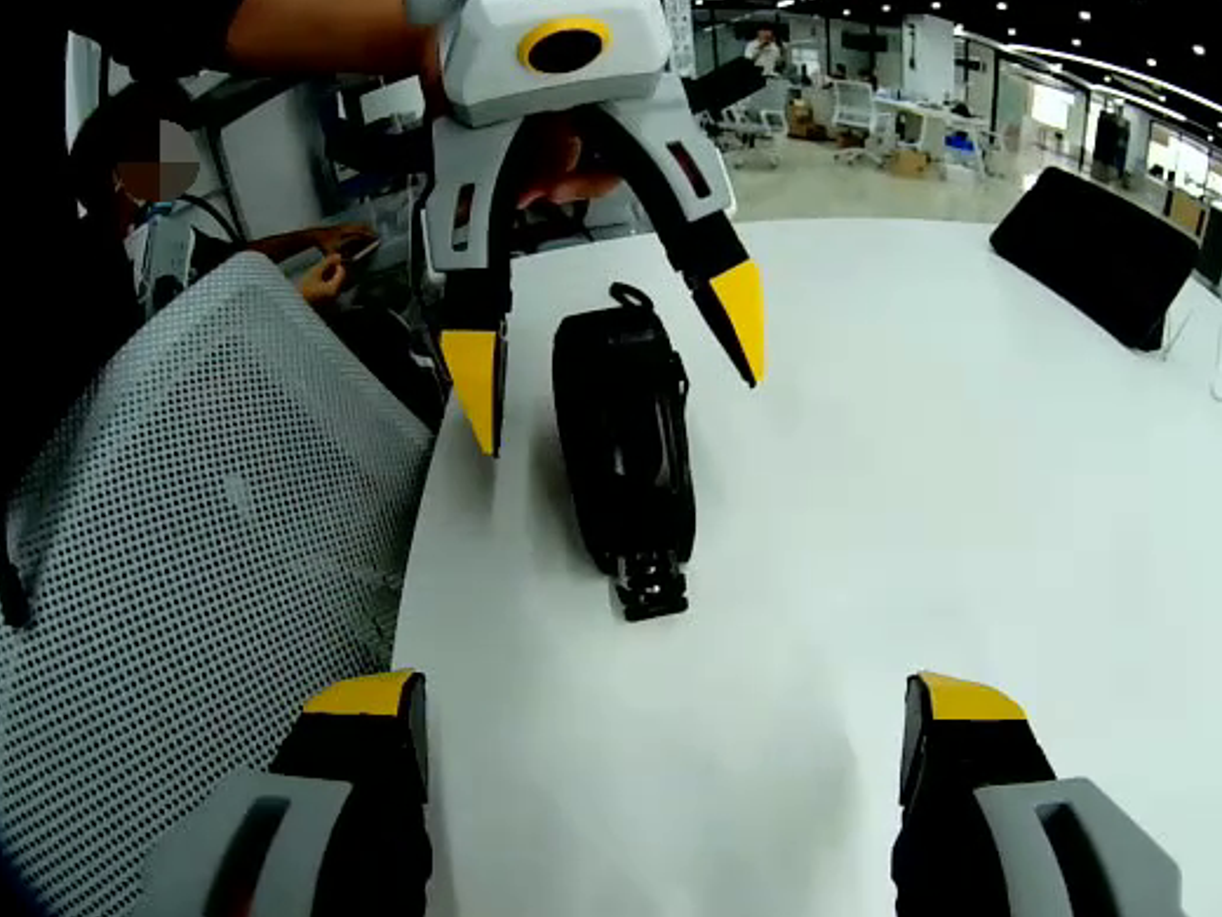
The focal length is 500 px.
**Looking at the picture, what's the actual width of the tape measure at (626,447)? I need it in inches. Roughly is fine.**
2 inches.

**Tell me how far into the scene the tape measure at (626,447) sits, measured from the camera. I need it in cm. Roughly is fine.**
17 centimeters.

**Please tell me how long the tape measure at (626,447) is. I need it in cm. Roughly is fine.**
12 centimeters.

